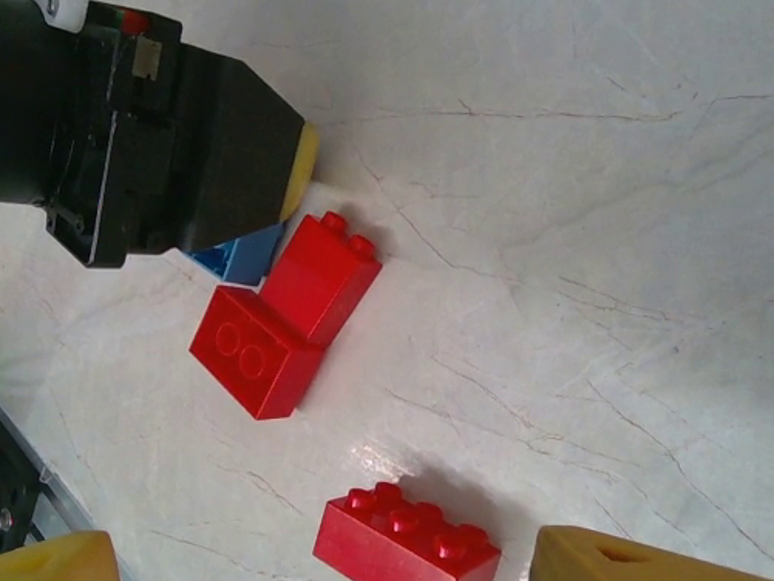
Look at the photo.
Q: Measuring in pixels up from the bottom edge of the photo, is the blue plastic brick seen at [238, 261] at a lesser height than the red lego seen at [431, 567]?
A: no
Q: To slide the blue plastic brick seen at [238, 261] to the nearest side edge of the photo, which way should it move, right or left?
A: left
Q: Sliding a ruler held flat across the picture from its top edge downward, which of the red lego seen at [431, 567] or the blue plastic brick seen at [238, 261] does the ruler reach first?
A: the blue plastic brick
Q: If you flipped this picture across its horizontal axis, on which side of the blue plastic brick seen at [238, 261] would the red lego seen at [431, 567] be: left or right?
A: right
